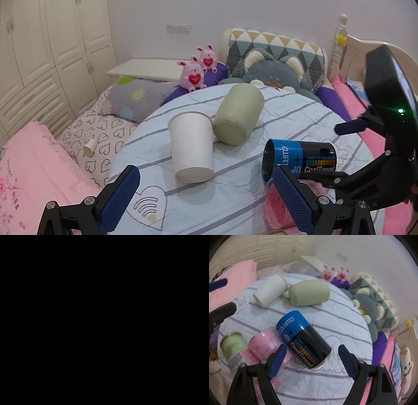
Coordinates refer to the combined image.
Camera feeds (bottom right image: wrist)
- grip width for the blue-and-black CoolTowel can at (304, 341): 0.059 m
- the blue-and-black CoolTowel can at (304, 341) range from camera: 0.132 m
